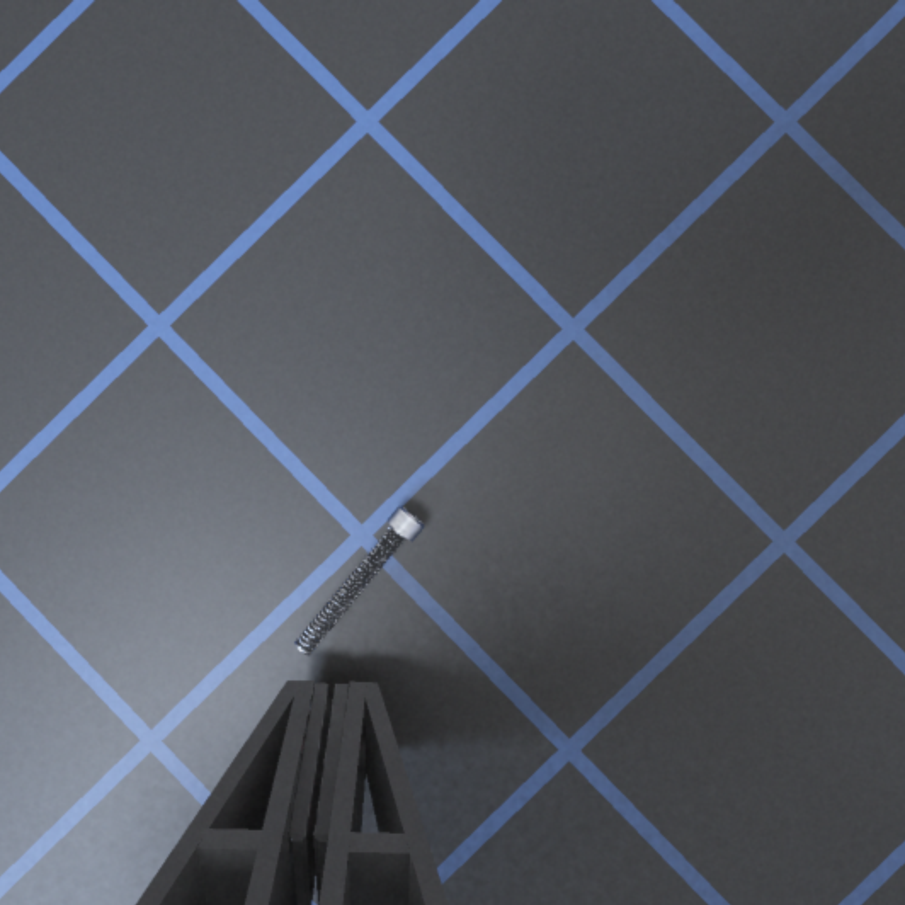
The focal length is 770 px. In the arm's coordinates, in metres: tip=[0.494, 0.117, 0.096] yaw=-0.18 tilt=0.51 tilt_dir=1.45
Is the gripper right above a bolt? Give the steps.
Bolt: at (359, 577)
Where the gripper would land: (337, 709)
Offset right in the picture: about 0.004 m
Offset up in the picture: about 0.019 m
Picture right, in the arm's axes = (cos(yaw), sin(yaw)) = (cos(-0.18), sin(-0.18)) = (0.984, -0.179)
Picture up, in the arm's axes = (-sin(yaw), cos(yaw)) = (0.179, 0.984)
Move = offset right * picture right + offset up * picture up = 0.004 * (0.984, -0.179) + 0.019 * (0.179, 0.984) = (0.007, 0.018) m
Goal = tip + move = (0.494, 0.117) + (0.007, 0.018) = (0.501, 0.135) m
Distance to move = sqrt(0.007^2 + 0.018^2) = 0.019 m
Lined up (within 0.02 m)? 0.019 < 0.02, so yes
